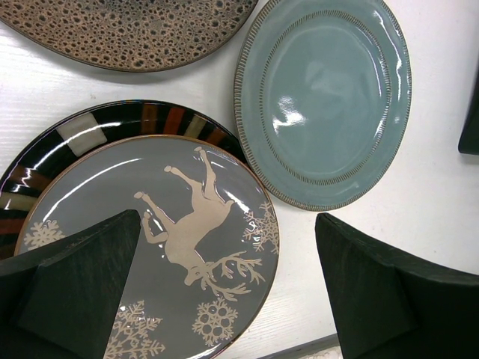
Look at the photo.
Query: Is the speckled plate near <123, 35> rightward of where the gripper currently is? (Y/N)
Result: N
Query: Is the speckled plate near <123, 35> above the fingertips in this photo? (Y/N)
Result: Y.
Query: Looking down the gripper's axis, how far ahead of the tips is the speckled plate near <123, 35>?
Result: About 14.2 centimeters.
